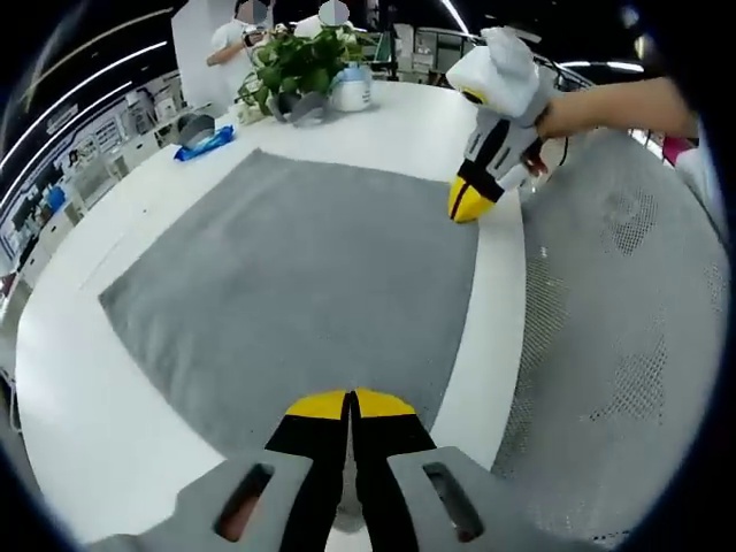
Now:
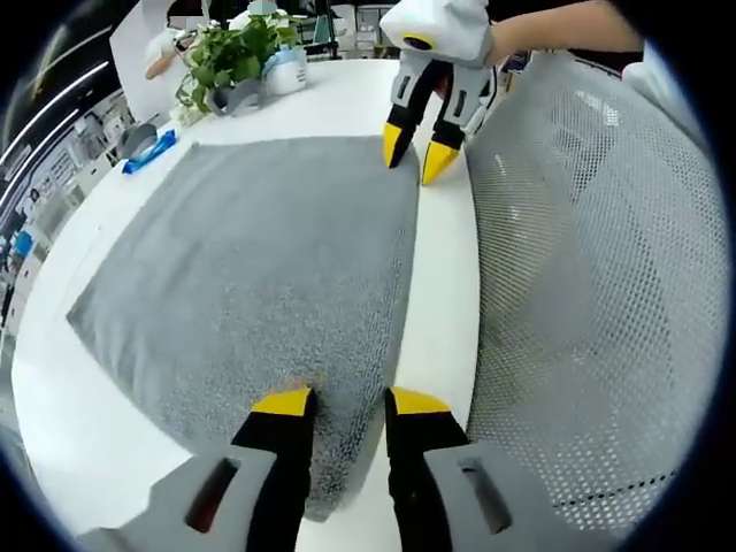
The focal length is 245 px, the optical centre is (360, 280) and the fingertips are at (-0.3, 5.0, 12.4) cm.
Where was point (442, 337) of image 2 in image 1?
[481, 389]
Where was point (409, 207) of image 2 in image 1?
[468, 264]
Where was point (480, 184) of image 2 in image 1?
[531, 251]
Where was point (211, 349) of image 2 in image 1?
[259, 365]
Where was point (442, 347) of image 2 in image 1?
[480, 398]
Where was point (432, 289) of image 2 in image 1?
[479, 345]
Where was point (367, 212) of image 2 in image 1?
[430, 262]
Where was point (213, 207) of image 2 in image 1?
[275, 222]
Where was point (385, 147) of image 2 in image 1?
[450, 197]
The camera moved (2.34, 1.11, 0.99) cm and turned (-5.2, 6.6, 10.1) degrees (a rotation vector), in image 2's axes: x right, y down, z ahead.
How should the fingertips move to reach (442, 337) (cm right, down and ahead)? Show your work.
Match in image 1: (481, 389)
Lens distortion: too large to triangulate
Depth by eye ≈ 13.7 cm
Right of the camera ≈ 4.9 cm
Down from the camera ≈ 3.4 cm
From the fingertips = (right, down, depth) − fingertips = (4.9, 3.4, 13.7) − (-0.3, 5.0, 12.4) = (5.2, -1.6, 1.3) cm
Between the fingers? no
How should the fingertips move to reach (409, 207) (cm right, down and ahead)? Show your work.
Match in image 1: (468, 264)
Lens distortion: too large to triangulate
Depth by eye ≈ 20.0 cm
Right of the camera ≈ 4.2 cm
Down from the camera ≈ -6.2 cm
From the fingertips = (right, down, depth) − fingertips = (4.2, -6.2, 20.0) − (-0.3, 5.0, 12.4) = (4.5, -11.2, 7.6) cm
Between the fingers? no
